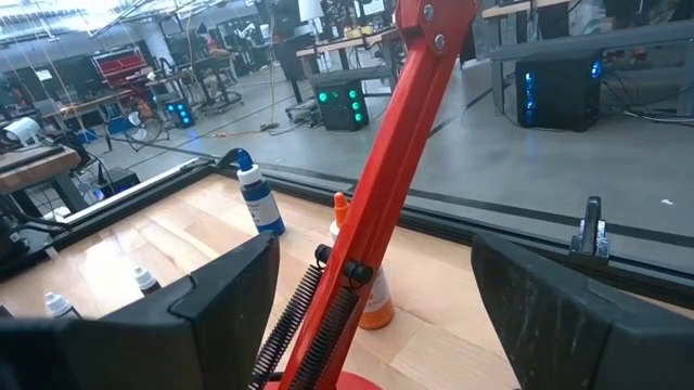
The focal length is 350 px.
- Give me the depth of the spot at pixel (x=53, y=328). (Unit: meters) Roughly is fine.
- 0.04 m or so.
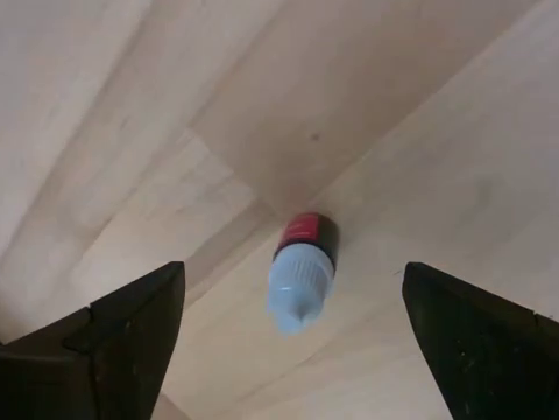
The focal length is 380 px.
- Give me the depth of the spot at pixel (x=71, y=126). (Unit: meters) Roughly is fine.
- 0.13 m or so.
